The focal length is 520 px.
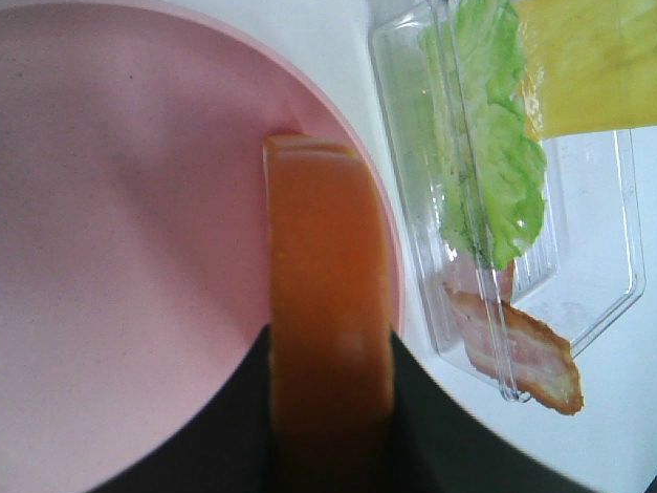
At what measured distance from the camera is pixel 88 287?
0.170 m

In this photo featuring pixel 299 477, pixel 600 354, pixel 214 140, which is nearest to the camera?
pixel 299 477

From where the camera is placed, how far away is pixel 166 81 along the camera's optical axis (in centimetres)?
17.1

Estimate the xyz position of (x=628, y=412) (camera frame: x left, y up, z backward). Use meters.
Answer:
(-0.245, -0.136, -0.436)

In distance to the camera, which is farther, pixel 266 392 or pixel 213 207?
pixel 213 207

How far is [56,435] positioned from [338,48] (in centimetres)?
18.3

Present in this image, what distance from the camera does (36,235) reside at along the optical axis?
0.527ft

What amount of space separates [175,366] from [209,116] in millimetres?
89

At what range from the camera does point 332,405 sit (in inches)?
3.19

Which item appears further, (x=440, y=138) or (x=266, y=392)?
(x=440, y=138)

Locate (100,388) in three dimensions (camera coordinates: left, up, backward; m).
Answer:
(0.075, -0.046, -0.172)

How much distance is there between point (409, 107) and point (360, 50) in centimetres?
3.4

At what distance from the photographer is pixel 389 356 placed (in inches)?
3.39

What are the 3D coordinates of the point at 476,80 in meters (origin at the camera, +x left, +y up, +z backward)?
(-0.056, 0.063, -0.194)

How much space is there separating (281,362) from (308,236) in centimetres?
2.1

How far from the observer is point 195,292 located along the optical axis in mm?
189

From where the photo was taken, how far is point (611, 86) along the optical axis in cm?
27.7

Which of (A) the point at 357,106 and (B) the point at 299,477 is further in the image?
(A) the point at 357,106

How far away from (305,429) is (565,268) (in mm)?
316

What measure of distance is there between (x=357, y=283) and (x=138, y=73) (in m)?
0.122

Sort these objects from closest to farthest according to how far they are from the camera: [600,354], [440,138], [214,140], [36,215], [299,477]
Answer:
[299,477] < [36,215] < [214,140] < [440,138] < [600,354]

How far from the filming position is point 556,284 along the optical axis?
1.115 ft

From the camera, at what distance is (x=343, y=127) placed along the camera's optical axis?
0.192m
